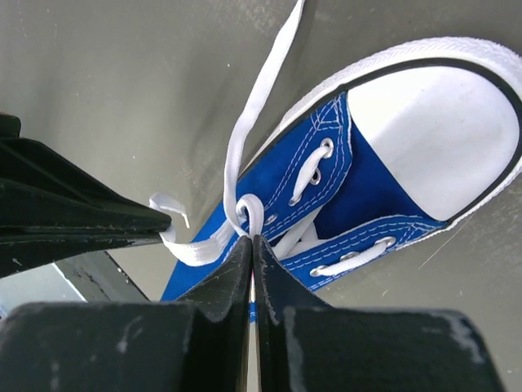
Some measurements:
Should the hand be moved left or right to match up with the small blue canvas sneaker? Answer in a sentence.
To center on the small blue canvas sneaker, the arm must translate right.
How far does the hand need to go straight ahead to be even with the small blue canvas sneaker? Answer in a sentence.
Along the gripper's pointing direction, the small blue canvas sneaker lies ahead of the fingertips by 1.9 centimetres.
